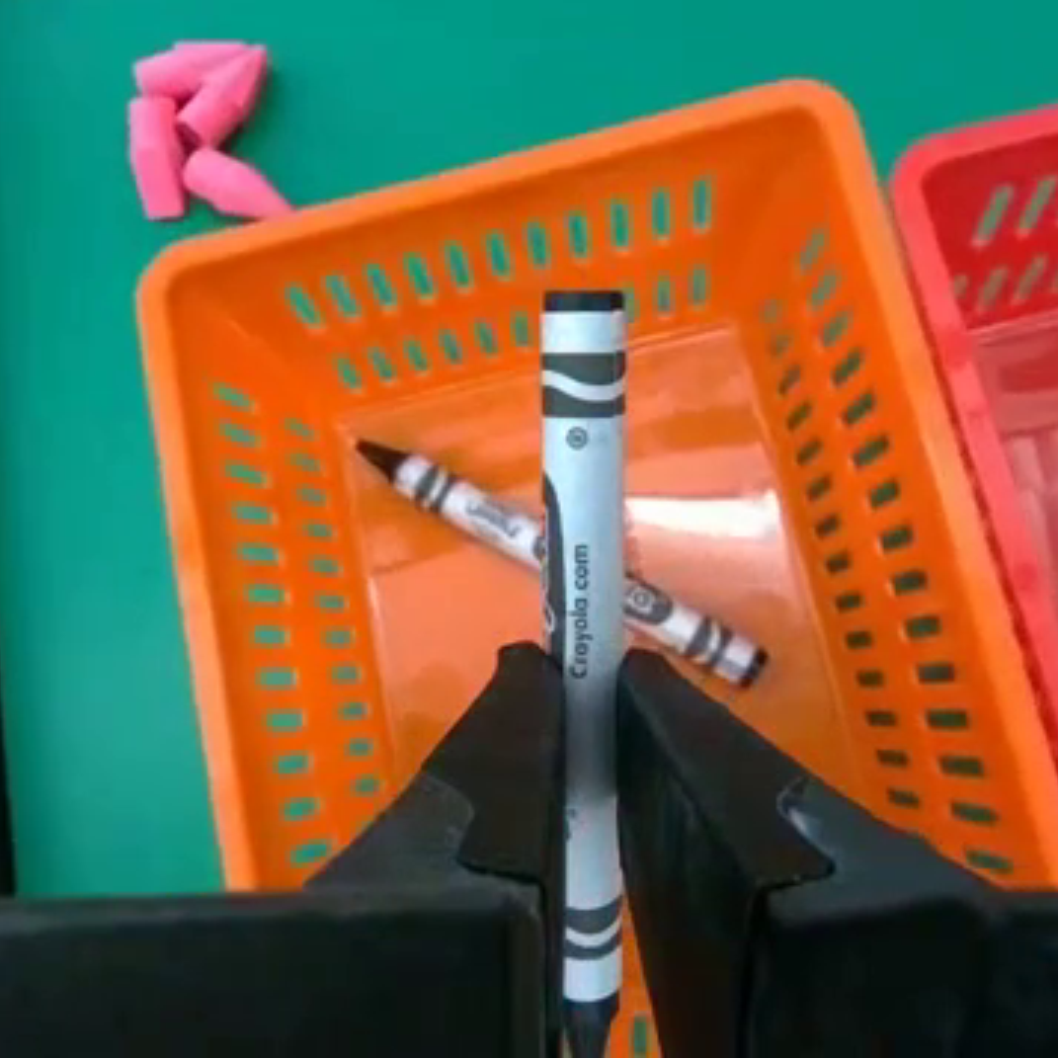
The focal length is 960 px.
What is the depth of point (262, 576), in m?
0.16
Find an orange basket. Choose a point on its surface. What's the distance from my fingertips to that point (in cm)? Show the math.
Where the fingertips would meet: pixel (590, 701), depth ≈ 11.0 cm
Orange basket: pixel (336, 318), depth ≈ 17.1 cm
Forward = object depth − fingertip depth = 17.1 − 11.0 = 6.1 cm
Right of the fingertips ≈ -3.9 cm
Down from the fingertips ≈ -5.7 cm
Straight-line distance = √(forward² + right² + down²) = √(6.1² + (-3.9)² + (-5.7)²) = 9.2 cm
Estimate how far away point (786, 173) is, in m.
0.16
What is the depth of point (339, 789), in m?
0.17
